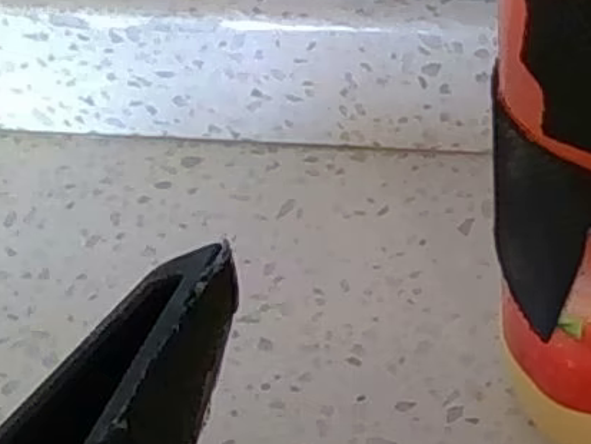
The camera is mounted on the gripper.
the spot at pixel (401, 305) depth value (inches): 9
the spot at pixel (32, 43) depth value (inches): 11
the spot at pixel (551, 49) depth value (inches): 5
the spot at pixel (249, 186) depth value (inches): 10
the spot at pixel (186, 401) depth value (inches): 4
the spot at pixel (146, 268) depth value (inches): 10
